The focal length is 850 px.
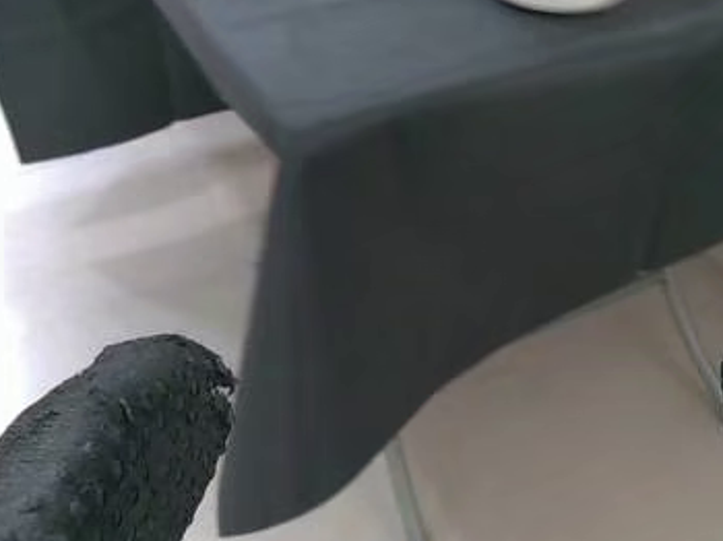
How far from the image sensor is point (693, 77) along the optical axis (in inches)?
13.42

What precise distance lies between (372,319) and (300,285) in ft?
0.131

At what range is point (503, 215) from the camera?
1.088ft

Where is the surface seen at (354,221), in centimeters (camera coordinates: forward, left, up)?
(29.4, 0.2, 1.7)

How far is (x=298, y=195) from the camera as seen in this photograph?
0.279m

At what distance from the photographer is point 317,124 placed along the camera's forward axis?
276 millimetres

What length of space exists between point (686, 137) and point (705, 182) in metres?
0.034

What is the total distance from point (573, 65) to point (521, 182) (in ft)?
0.157

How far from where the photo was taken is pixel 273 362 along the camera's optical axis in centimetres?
30.8

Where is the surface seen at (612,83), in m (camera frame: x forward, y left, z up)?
(0.323, -0.098, 0.072)

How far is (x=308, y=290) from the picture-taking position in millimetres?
295

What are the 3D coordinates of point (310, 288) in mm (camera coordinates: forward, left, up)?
(296, 17, -6)

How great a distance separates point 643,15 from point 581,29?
31 mm

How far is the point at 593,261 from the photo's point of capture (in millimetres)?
378

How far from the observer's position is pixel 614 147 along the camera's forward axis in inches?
13.44

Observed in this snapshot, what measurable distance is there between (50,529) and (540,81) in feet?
0.900

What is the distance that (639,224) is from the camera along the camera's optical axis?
378mm
